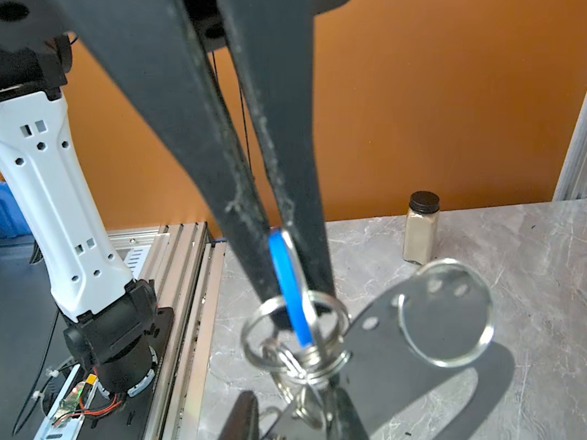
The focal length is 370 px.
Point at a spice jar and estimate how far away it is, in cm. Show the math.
Position in the image: (422, 214)
Edge pixels: (415, 263), (426, 190)
Size in the image = √((426 - 415)² + (263 - 190)²) = 74 px
True size ≈ 11.2 cm
Depth = focal length × true size / size in the image = 370 × 11.2 / 74 = 56.0 cm
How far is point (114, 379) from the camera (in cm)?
41.8
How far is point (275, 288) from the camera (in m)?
0.074
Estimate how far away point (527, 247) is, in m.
0.613
